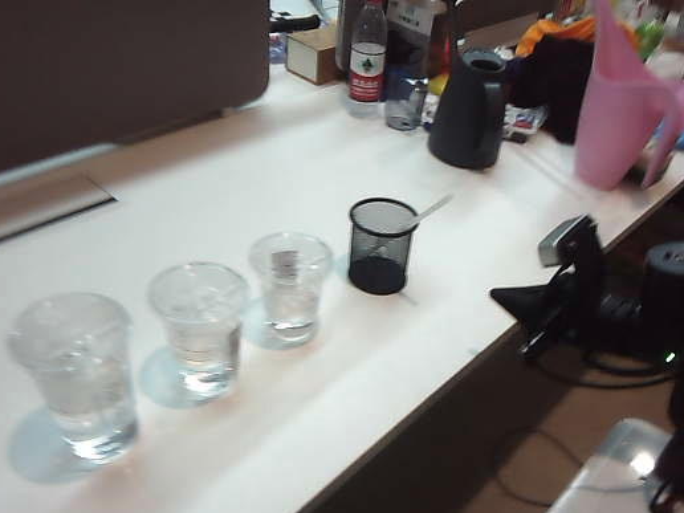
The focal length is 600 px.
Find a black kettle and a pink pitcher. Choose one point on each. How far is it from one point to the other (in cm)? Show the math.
Black kettle: at (469, 108), depth ≈ 102.6 cm
Pink pitcher: at (619, 98), depth ≈ 98.8 cm
Gap in the image plane ≈ 23.7 cm
Depth gap = 102.6 - 98.8 = 3.8 cm
Straight-line distance = sqrt(gap in the image plane^2 + depth gap^2) = sqrt(23.7^2 + 3.8^2) = 24.0 cm
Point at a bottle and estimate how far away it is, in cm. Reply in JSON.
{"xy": [369, 56], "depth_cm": 114.0}
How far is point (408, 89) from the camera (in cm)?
114.7
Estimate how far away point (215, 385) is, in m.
0.65
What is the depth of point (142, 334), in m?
0.71
